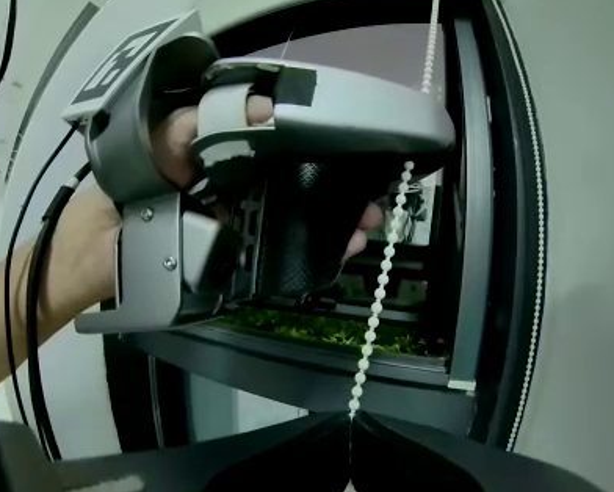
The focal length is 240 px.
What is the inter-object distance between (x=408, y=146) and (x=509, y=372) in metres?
0.23

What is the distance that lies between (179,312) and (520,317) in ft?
0.88

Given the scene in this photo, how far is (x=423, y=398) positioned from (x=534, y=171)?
0.29 m

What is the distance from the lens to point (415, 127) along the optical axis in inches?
4.12

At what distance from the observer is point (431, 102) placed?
0.11 metres

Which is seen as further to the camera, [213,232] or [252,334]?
[252,334]

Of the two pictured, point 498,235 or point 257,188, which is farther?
point 498,235

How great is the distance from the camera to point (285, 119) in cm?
10.5

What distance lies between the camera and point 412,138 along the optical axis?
10.6 cm

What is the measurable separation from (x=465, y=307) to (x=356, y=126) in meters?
0.22

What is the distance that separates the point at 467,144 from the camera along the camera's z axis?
251 millimetres

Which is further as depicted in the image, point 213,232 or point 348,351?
point 348,351

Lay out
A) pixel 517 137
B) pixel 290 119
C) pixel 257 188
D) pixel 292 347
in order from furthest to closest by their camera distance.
pixel 292 347 → pixel 517 137 → pixel 257 188 → pixel 290 119

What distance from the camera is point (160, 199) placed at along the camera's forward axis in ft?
0.36

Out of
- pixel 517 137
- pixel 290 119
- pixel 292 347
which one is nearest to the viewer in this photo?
pixel 290 119

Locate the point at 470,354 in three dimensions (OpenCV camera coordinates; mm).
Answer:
(181, 116, 204)

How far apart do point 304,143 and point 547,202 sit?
0.799 ft

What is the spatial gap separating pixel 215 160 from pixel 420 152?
0.333ft

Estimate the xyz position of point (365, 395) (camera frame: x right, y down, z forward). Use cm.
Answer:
(6.7, 18.1, 24.4)

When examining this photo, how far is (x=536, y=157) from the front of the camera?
0.18 metres

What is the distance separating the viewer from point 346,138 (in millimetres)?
109

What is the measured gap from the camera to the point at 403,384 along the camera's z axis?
0.23 m

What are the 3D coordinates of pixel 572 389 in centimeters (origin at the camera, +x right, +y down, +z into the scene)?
(19.7, 9.8, 8.6)
